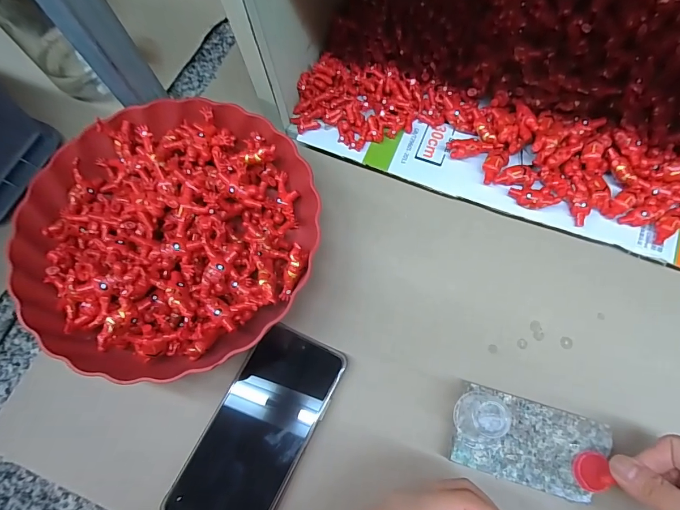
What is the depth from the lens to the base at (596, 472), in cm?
27.3
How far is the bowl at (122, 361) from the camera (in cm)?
31.5
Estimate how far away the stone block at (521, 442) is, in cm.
29.5
